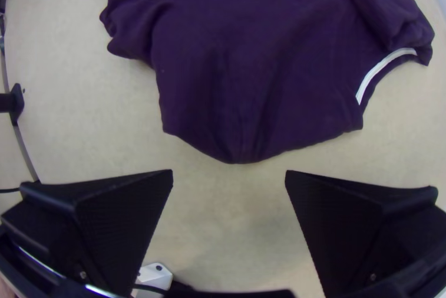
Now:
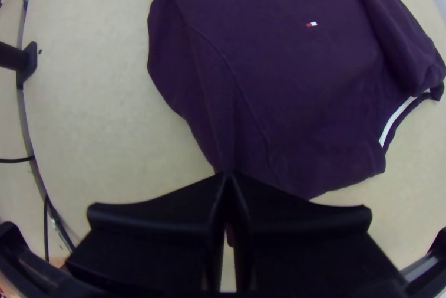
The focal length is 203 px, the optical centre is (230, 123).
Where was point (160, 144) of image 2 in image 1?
[129, 149]
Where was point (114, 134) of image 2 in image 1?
[93, 147]
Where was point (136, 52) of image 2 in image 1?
[97, 73]
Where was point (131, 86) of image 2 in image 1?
[97, 104]
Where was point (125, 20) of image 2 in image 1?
[83, 47]
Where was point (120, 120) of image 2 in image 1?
[95, 134]
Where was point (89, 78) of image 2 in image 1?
[66, 104]
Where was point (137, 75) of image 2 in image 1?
[101, 93]
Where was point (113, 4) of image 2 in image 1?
[72, 34]
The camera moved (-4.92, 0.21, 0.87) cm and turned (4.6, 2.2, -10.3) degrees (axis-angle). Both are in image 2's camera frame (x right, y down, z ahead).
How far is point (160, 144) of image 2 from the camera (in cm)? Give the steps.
Same point in image 1: (129, 149)
Lens distortion: too large to triangulate
Estimated depth ≈ 16.4 cm
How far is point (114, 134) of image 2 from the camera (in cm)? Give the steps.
Same point in image 1: (93, 147)
Lens distortion: too large to triangulate
Estimated depth ≈ 16.1 cm
